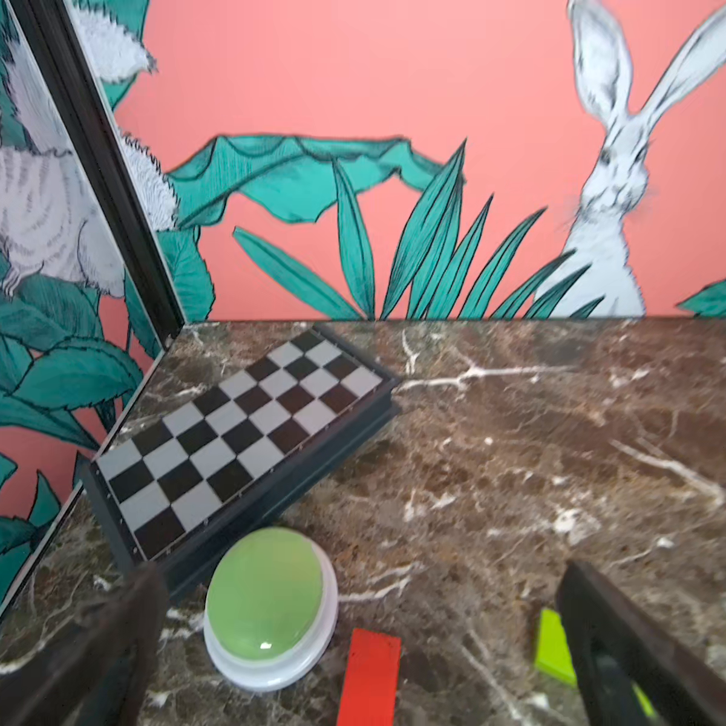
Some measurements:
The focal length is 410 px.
If the paired lime green block at <553, 656> were packed so it is in the same image column as the red block at <376, 651>, would that mean pushing it right?
Answer:
no
Would it be a mistake to describe the red block at <376, 651> as being to the right of the round green-topped white button at <262, 606> in this photo?
Answer:
no
Is the horizontal gap from the black-and-white chequered board at <198, 457> to the left edge bigger than half the image width?
Answer:
no
In the camera image, the paired lime green block at <553, 656> is absent from which side of the round green-topped white button at <262, 606>: right or left?
Answer:
left
